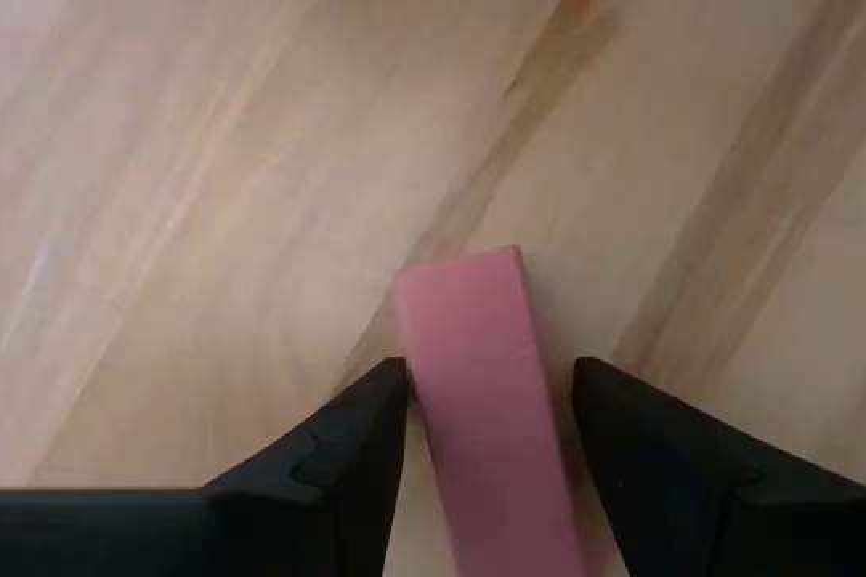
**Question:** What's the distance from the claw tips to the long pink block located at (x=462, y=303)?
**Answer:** approx. 2.6cm

